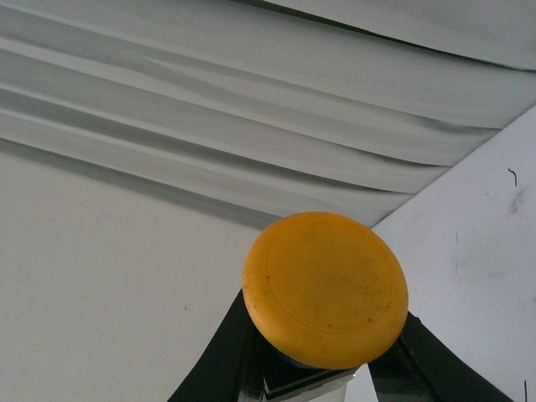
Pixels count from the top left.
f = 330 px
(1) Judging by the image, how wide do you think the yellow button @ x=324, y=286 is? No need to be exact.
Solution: ~0.04 metres
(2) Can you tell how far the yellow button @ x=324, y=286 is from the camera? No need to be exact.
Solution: ~0.07 metres
